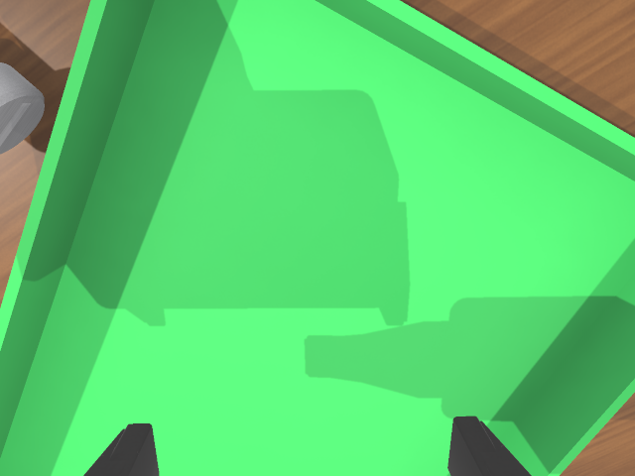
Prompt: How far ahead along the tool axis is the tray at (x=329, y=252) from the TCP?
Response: 5.0cm

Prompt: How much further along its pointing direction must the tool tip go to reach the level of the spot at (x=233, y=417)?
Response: 5.2cm

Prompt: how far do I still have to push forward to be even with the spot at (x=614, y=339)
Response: 3.6cm

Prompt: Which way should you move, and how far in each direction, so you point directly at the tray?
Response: right by 1.1cm; up by 4.5cm

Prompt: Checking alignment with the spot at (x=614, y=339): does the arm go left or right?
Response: right

